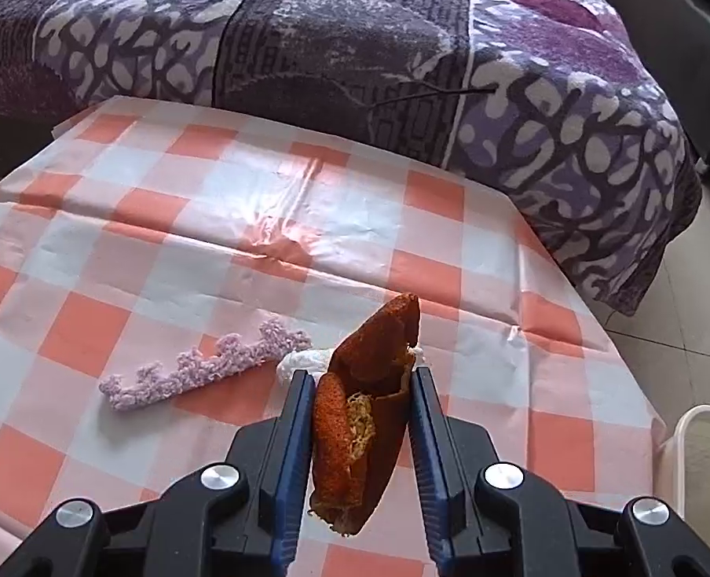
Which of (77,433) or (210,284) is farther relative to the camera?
(210,284)

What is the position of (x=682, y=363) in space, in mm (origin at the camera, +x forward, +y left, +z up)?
(670, -546, -132)

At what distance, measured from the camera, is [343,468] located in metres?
0.099

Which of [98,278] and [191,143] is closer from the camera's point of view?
[98,278]

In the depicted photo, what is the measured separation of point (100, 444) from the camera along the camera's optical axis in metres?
0.258

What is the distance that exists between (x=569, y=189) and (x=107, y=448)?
0.473 metres

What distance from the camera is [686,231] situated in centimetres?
88.6

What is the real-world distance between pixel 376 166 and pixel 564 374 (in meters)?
0.249

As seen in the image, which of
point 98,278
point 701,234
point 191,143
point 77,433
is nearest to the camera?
point 77,433

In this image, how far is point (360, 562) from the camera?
0.791 ft

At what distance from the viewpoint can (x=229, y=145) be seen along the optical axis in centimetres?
43.3

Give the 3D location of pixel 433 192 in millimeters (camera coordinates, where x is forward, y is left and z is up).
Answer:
(431, -71, 87)

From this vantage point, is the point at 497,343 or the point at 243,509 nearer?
the point at 243,509

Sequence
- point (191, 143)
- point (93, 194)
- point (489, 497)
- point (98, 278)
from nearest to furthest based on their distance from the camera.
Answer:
point (489, 497) < point (98, 278) < point (93, 194) < point (191, 143)

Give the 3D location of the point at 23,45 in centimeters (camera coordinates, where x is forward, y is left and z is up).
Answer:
(47.6, 44.7, 31.8)

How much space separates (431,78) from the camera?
0.444 metres

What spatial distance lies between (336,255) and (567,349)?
19.4cm

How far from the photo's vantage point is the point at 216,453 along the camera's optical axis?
269 mm

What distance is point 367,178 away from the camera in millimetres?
428

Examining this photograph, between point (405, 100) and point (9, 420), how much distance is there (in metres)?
0.442

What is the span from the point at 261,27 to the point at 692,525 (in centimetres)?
76.6

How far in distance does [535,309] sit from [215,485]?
1.116 ft

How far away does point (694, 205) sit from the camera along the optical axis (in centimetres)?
50.1
